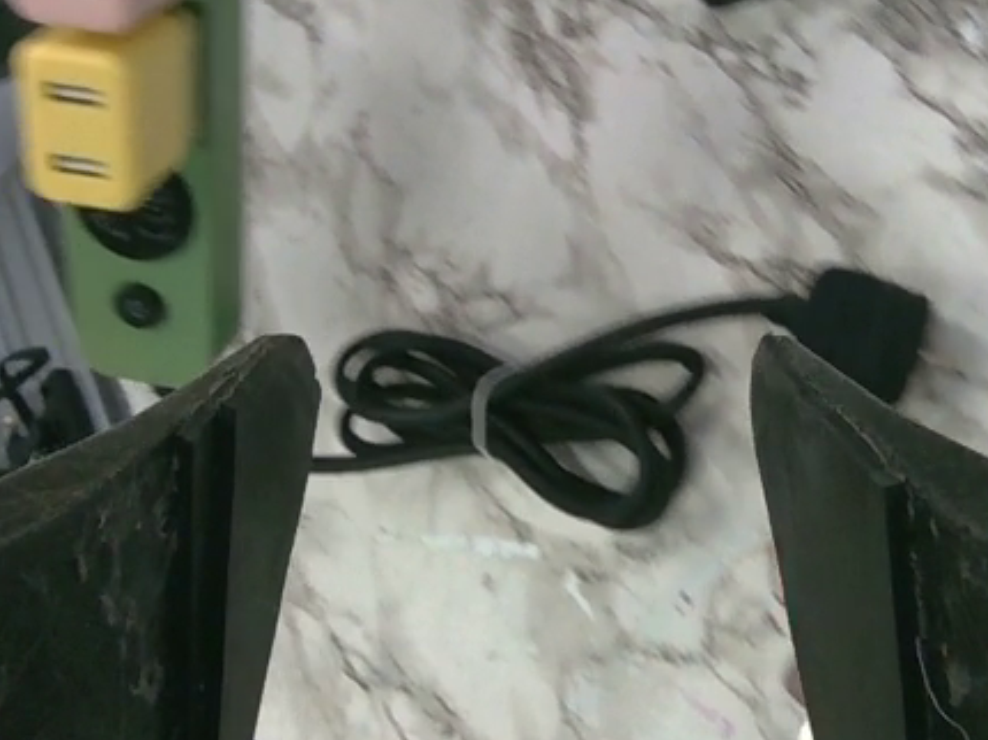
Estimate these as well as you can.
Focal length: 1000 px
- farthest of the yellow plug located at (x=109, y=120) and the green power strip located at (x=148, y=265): green power strip
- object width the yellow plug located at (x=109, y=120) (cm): 4.2
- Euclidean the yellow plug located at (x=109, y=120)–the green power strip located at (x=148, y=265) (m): 0.085
